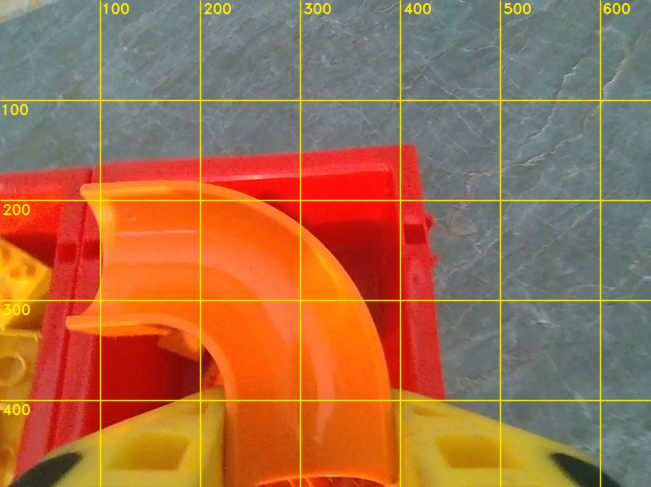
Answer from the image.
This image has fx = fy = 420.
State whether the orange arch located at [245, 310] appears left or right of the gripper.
For alignment with the orange arch located at [245, 310], the direction of travel is left.

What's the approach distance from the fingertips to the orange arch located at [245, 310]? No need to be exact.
Along the gripper's pointing direction, the orange arch located at [245, 310] lies ahead of the fingertips by 7 mm.

